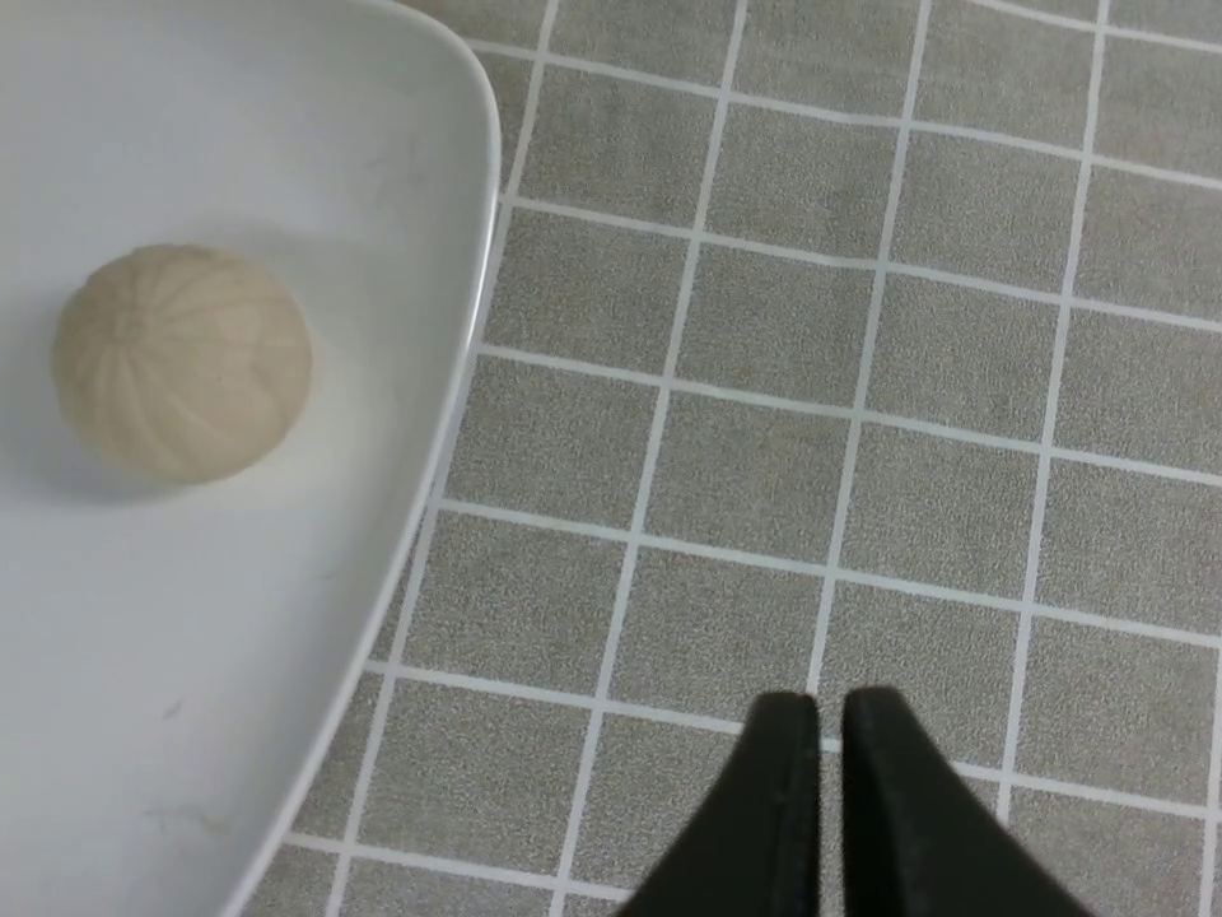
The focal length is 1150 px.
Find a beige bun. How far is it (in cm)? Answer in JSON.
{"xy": [182, 361], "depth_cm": 24.2}
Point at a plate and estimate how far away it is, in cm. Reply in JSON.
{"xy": [359, 534], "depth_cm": 26.9}
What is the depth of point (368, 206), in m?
0.29
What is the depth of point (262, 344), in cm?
25.3
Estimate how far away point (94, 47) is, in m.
0.29
